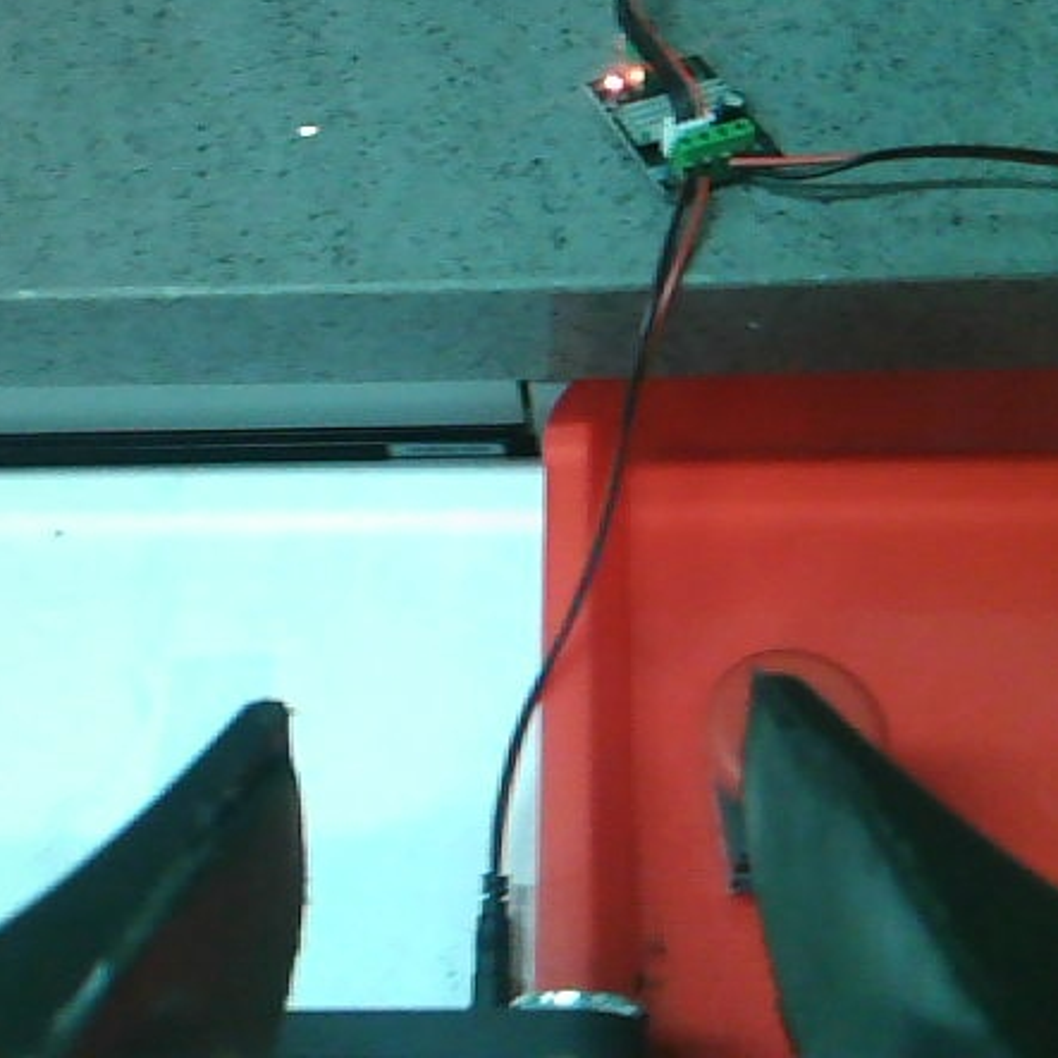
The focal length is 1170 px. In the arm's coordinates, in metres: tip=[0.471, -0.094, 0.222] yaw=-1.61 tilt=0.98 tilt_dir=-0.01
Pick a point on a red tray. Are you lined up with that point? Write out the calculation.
Red tray: at (994, 605)
Going straight down, the gripper lands at: (577, 1033)
Offset right in the picture ≈ 0.122 m
Offset up in the picture ≈ 0.120 m
Picture right, in the arm's axes = (cos(yaw), sin(yaw)) = (cos(-1.61), sin(-1.61)) = (-0.039, -0.999)
Picture up, in the arm's axes = (-sin(yaw), cos(yaw)) = (0.999, -0.039)
Move = offset right × picture right + offset up × picture up = 0.122 × (-0.039, -0.999) + 0.120 × (0.999, -0.039) = (0.115, -0.127) m
Target = tip + move = (0.471, -0.094) + (0.115, -0.127) = (0.586, -0.221) m
Length of the move = √(0.115² + (-0.127)²) = 0.171 m
Lined up (within 0.02 m)? 0.171 ≥ 0.02, so no
